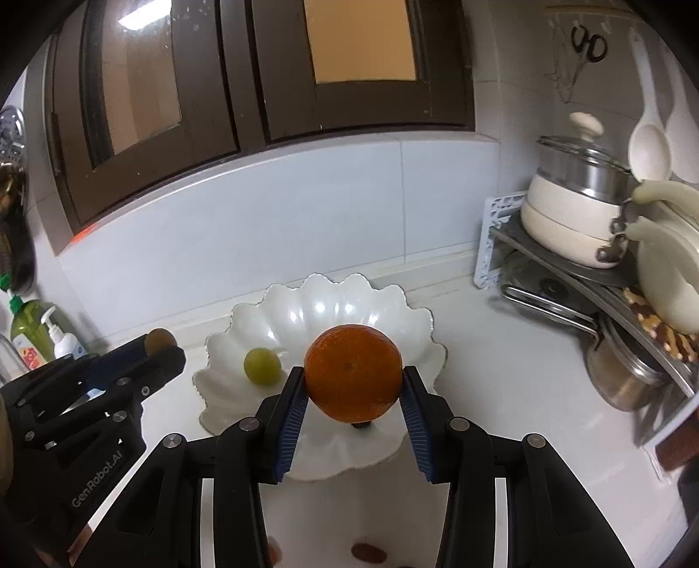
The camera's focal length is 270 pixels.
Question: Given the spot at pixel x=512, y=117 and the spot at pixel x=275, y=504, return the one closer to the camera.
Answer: The spot at pixel x=275, y=504

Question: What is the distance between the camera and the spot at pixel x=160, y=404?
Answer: 30.4 cm

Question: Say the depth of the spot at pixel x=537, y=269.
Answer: 40.6 cm

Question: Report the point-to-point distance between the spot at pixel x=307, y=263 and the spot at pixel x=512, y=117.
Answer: 41.8 cm

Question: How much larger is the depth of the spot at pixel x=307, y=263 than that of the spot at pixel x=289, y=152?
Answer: 8.5 cm

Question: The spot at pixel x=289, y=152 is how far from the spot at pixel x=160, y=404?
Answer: 40.1 cm

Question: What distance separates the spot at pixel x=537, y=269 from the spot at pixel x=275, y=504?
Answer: 52.7 cm

